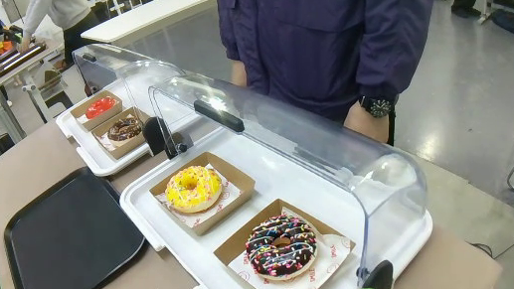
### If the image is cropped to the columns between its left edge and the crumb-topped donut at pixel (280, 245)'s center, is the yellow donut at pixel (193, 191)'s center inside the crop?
yes

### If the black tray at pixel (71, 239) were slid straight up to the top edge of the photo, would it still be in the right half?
no

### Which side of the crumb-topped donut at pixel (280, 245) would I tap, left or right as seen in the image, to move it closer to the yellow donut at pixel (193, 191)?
right

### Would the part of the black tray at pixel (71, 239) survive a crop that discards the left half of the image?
no

